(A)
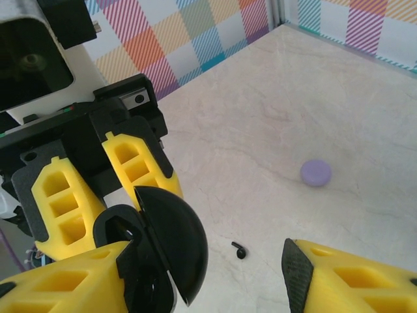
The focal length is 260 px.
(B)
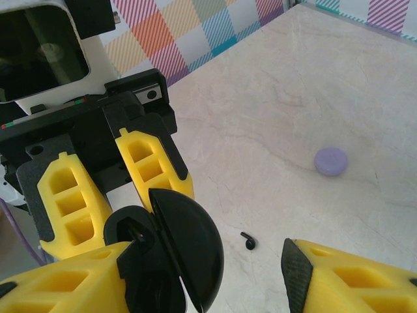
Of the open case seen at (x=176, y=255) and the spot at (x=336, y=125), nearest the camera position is the open case seen at (x=176, y=255).
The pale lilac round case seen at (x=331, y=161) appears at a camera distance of 410 mm.
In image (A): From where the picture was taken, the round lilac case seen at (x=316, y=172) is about 437 mm away.
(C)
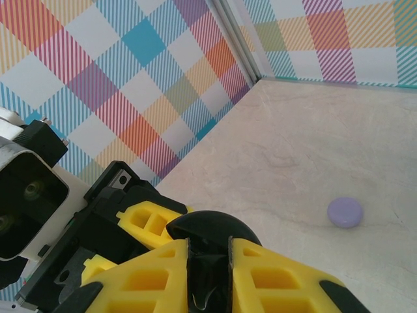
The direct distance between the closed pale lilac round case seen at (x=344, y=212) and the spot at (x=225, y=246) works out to 365 mm.
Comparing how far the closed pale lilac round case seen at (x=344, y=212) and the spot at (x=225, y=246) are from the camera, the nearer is the spot at (x=225, y=246).
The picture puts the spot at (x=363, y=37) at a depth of 517 mm.
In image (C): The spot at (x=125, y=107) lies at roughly 679 mm from the camera.
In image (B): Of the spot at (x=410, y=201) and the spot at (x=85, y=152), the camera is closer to the spot at (x=85, y=152).
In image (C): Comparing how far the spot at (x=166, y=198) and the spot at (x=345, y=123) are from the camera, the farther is the spot at (x=345, y=123).
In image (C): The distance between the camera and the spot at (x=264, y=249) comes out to 80 mm.
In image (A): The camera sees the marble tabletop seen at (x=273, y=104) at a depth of 583 mm.
